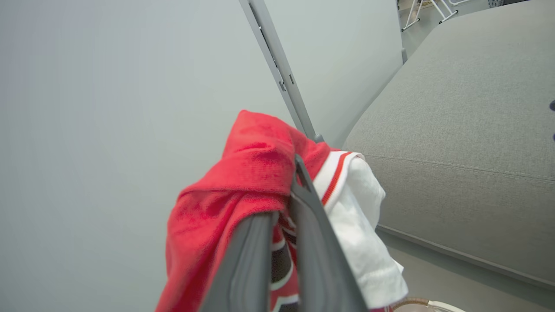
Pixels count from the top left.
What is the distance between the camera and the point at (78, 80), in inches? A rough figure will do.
16in
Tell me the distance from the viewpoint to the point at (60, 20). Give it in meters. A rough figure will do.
0.36m
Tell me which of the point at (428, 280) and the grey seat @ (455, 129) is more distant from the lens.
the point at (428, 280)
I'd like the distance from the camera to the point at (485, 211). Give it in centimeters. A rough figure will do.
36cm
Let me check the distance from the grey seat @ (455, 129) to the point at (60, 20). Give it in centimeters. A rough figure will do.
80cm
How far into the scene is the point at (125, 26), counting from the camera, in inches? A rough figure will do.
17in
